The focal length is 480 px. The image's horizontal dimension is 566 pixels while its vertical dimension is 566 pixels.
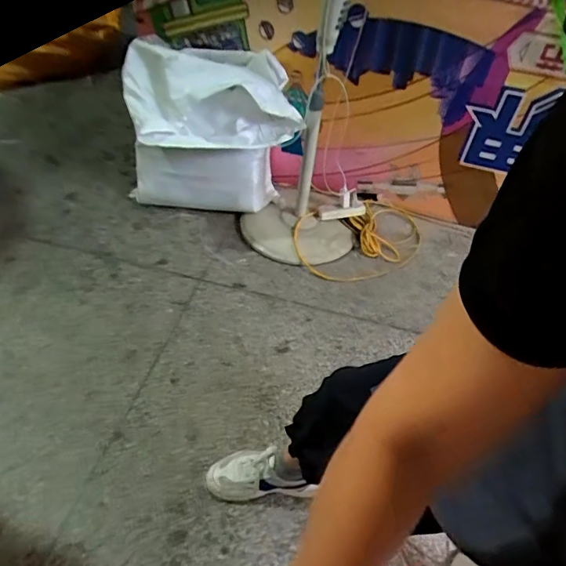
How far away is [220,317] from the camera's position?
1.309 meters

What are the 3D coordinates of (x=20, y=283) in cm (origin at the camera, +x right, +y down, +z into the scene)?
(-71.2, 0.1, 130.5)

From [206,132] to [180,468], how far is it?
86.0 centimetres

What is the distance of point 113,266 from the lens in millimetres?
1395

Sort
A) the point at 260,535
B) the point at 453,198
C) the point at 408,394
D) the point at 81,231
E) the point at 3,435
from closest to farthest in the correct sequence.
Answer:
the point at 408,394 → the point at 260,535 → the point at 3,435 → the point at 81,231 → the point at 453,198

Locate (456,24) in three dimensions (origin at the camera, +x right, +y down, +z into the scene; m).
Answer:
(0.436, -0.648, 1.206)

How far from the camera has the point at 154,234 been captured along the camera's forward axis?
1507mm

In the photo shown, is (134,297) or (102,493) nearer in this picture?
(102,493)

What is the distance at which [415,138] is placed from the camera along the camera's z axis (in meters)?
1.494

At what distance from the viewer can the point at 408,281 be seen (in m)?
1.492

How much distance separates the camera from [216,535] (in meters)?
0.916

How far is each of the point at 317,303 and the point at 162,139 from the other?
24.43 inches

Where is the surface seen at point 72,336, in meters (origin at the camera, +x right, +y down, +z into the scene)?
(-0.523, 0.133, 1.193)

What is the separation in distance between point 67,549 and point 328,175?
126.2 cm

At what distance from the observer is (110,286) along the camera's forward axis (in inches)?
53.15

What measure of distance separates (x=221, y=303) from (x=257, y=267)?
0.615 feet

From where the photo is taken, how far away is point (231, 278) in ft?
4.643

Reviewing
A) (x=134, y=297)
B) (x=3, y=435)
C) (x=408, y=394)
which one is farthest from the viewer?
(x=134, y=297)

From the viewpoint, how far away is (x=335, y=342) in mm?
1269

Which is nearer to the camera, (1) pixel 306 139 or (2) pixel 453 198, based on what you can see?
(1) pixel 306 139

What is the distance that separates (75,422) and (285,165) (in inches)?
43.19

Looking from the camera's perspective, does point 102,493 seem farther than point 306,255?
No

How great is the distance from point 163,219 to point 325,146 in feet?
1.884
